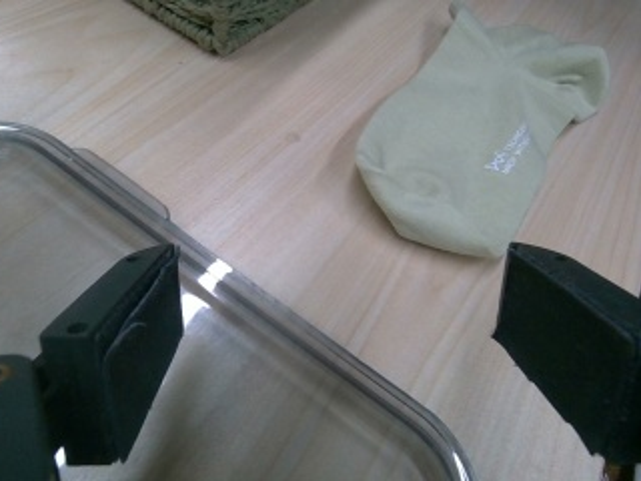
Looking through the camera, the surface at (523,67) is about 0.249 m away.
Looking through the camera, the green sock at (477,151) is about 0.202 m away.
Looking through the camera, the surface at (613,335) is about 0.069 m away.
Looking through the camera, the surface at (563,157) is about 0.216 m away.
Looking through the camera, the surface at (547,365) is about 0.086 m away.
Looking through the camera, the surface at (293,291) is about 0.145 m away.
